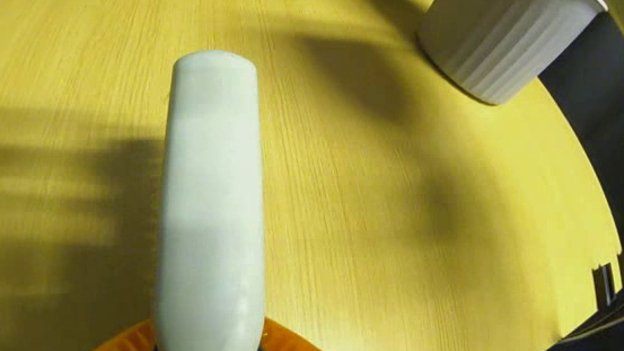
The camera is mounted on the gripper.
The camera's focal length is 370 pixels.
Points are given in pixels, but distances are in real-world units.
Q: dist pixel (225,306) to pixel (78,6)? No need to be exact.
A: 35 cm.
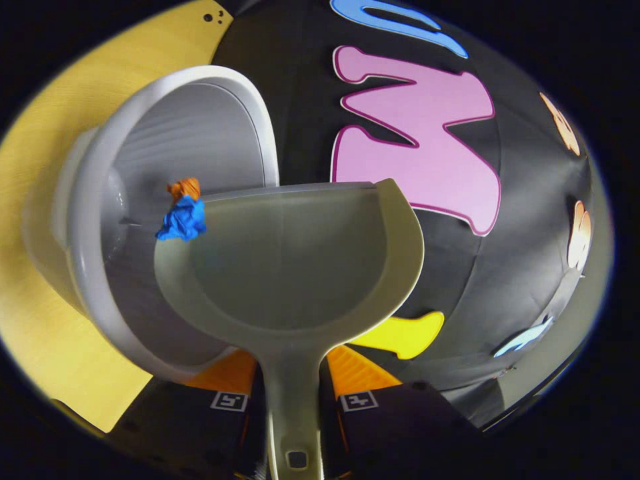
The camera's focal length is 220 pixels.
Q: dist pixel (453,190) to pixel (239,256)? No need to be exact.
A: 33 cm.
